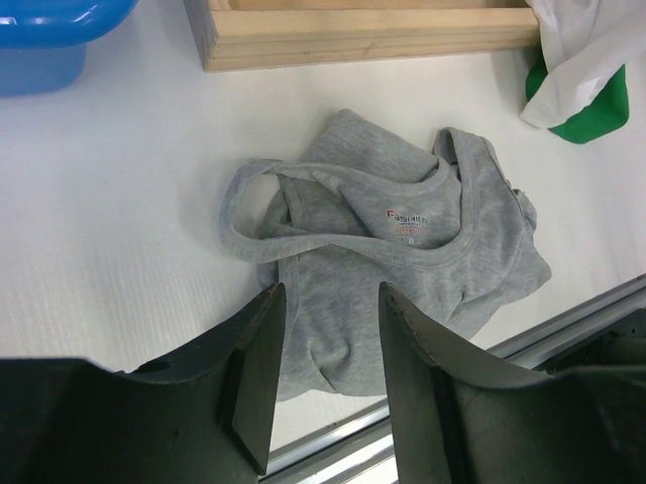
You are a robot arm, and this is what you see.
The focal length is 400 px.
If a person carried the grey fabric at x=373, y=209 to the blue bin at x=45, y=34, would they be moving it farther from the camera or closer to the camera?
Closer
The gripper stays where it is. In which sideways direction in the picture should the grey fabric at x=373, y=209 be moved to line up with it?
Left
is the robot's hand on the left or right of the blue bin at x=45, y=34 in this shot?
Right
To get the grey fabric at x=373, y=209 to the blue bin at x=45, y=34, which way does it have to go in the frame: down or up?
Up
